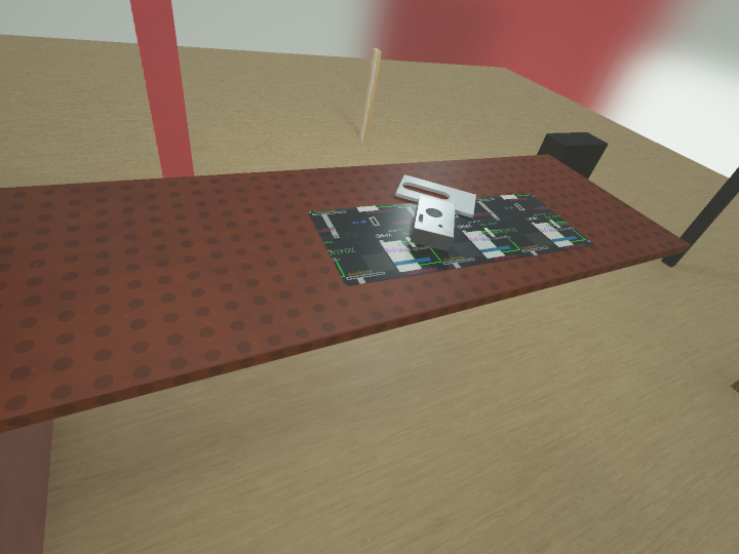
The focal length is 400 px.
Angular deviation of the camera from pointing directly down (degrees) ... 50°
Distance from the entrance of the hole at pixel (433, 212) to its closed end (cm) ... 2.0 cm
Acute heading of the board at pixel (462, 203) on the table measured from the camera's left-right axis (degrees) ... 15°
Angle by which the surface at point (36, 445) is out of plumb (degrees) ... 0°
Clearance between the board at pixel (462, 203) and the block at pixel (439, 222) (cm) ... 2.8 cm
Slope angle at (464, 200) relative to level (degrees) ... 0°
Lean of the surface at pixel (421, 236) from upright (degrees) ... 0°
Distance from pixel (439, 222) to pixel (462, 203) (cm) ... 18.3 cm
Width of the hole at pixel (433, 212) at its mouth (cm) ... 4.1 cm
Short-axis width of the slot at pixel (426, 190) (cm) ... 4.4 cm
